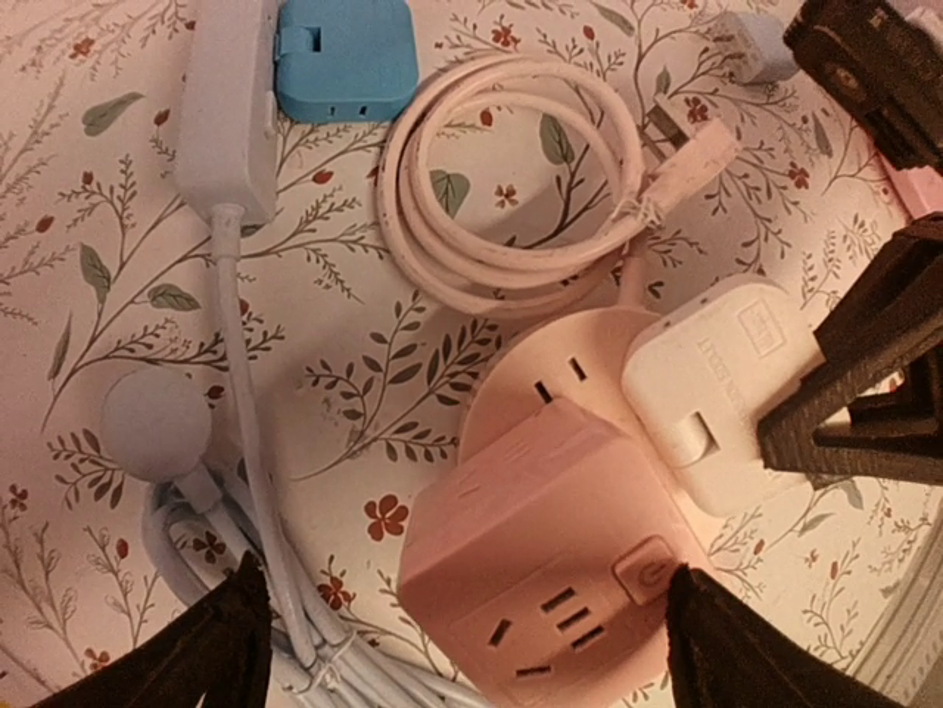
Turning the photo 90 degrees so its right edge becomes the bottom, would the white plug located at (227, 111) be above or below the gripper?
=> above
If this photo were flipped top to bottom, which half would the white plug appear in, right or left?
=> left
